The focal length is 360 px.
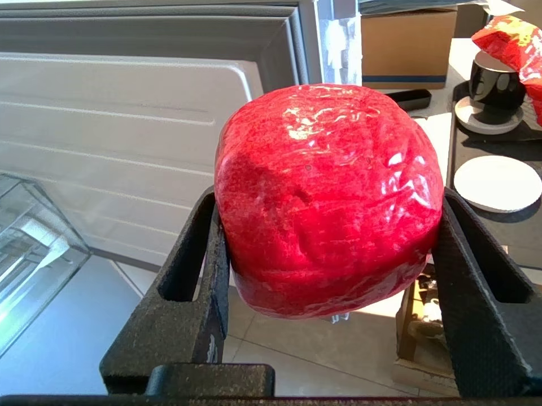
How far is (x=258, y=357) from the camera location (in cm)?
124.7

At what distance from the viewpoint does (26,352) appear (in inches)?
26.31

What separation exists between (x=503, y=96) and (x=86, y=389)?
3.208 feet

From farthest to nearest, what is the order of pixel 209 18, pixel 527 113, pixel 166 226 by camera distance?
pixel 527 113
pixel 166 226
pixel 209 18

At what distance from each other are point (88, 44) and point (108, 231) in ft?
0.930

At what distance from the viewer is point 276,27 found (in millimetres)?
205

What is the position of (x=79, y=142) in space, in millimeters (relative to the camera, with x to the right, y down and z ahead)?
(-183, -58, 363)

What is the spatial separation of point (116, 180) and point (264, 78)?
0.227m

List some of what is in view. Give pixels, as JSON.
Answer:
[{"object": "film-wrapped red fruit", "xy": [326, 198]}]

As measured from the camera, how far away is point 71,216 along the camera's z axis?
50.7 cm

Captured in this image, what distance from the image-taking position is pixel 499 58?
0.530 m

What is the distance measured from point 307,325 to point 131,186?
1047 millimetres

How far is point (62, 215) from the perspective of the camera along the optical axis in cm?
51.6

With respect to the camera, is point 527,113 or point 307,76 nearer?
point 307,76

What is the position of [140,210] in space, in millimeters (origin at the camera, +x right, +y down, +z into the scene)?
(-144, 9, 413)

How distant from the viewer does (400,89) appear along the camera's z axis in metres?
0.700

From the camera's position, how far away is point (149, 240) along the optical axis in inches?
18.26

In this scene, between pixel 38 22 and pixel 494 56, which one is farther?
pixel 494 56
